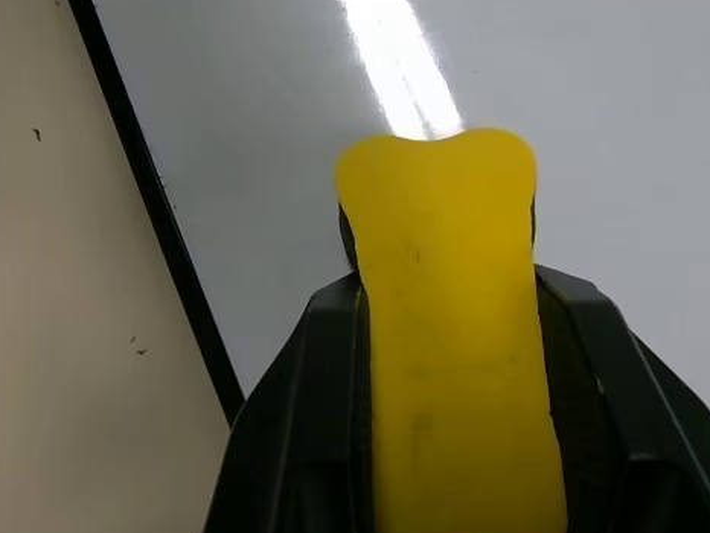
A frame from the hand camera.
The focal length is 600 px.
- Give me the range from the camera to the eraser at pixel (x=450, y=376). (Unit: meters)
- 0.081 metres
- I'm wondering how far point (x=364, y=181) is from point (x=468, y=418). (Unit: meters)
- 0.038 metres
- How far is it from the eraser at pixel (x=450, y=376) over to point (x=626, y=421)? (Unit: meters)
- 0.024 metres
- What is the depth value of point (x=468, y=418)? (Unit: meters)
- 0.079 metres
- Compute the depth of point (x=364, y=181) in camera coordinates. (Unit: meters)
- 0.092 metres
